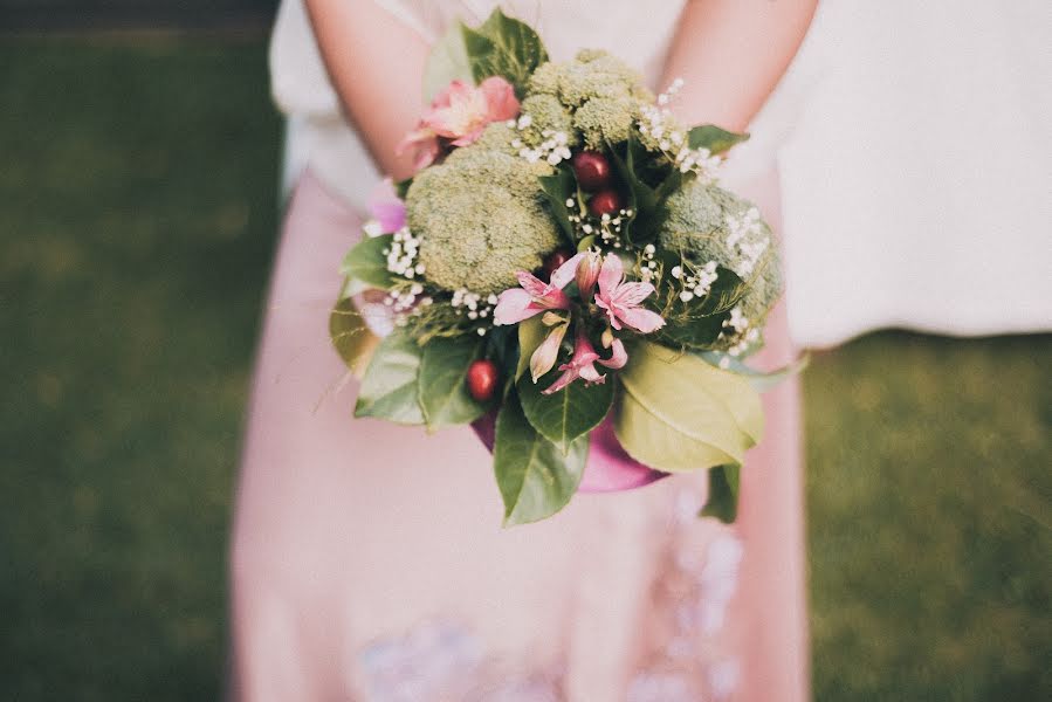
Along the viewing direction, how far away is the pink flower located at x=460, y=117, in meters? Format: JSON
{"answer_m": 0.632}
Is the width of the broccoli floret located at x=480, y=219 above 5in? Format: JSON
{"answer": false}
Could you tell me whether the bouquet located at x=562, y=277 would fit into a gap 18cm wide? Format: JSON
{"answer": false}
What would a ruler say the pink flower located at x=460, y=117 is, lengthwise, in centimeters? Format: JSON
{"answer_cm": 7.0}
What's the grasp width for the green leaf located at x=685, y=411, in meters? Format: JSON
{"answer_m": 0.060}
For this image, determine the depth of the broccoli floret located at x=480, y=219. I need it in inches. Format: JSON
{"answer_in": 23.7}
